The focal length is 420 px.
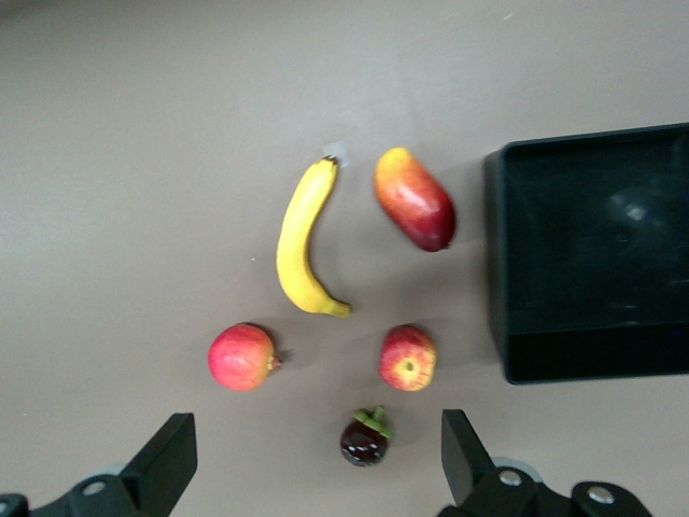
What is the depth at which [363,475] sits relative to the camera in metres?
0.585

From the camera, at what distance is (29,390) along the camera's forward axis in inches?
23.10

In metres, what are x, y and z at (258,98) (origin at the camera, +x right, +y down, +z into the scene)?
(-0.100, -0.185, 0.466)

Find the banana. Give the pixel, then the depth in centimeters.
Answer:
(300,242), 46.9 centimeters

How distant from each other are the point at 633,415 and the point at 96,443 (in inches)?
29.20

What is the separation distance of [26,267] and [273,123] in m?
0.379

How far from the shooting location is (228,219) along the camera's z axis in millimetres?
504

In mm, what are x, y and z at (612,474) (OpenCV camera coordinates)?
(355, 284, 556)

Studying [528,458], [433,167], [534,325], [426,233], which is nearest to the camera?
[426,233]

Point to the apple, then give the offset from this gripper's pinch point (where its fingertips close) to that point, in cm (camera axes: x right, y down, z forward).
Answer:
(408, 359), offset (7.9, 4.6, 30.8)

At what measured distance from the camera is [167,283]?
0.531m

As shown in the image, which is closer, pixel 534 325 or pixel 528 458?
pixel 534 325

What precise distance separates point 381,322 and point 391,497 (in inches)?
10.57

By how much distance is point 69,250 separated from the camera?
1.734 feet

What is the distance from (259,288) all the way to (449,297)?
23.5cm

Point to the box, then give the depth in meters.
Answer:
(592, 253), 0.484 meters

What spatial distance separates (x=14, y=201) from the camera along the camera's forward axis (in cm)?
51.7

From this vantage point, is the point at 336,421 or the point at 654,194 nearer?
the point at 654,194

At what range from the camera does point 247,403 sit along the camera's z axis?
1.865ft

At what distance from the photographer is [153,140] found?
19.13 inches
